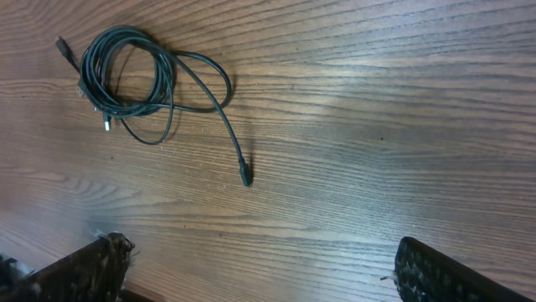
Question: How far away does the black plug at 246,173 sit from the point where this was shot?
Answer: 29.3 cm

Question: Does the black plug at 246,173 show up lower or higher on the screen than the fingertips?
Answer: higher

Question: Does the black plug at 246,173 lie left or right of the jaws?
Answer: left

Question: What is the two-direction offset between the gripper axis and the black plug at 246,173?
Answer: left by 2.1 cm, down by 7.3 cm

